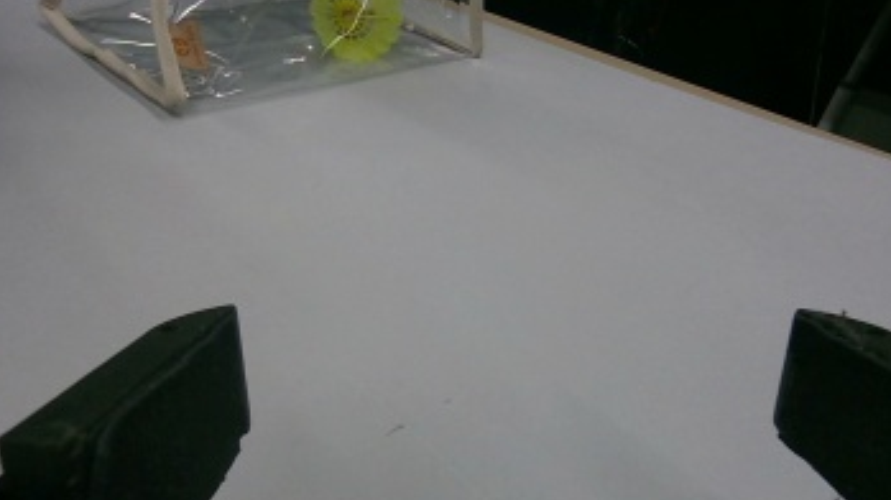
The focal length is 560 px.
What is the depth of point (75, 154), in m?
0.267
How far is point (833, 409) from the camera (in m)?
0.080
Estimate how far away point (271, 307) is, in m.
0.199
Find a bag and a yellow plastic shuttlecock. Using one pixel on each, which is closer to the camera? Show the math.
Bag: pixel (200, 44), depth ≈ 33.2 cm
Yellow plastic shuttlecock: pixel (358, 16), depth ≈ 41.3 cm
Comparison: 33.2 < 41.3
Closer: bag
